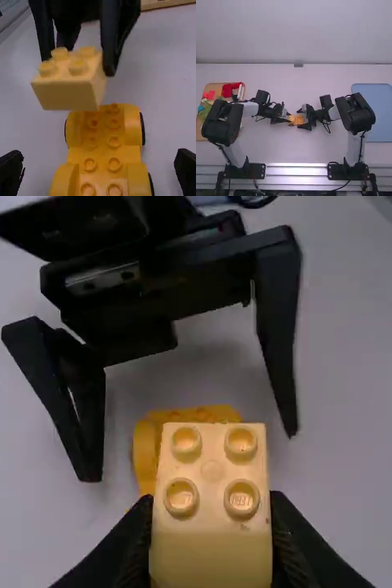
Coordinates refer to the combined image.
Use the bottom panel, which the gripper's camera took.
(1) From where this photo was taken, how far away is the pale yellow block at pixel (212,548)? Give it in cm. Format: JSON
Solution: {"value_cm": 8.1}
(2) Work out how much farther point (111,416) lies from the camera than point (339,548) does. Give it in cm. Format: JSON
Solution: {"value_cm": 6.1}
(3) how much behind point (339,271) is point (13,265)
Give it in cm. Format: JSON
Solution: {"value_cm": 5.3}
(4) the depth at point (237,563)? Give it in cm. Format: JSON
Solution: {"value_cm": 8.0}
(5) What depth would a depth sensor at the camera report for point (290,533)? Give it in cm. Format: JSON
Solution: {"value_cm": 6.7}
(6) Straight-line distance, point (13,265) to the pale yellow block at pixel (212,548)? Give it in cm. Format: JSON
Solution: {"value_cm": 37.1}
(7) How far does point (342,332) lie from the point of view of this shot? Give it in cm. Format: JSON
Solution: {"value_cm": 23.9}
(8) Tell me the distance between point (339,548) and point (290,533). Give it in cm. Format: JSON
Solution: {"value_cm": 10.3}
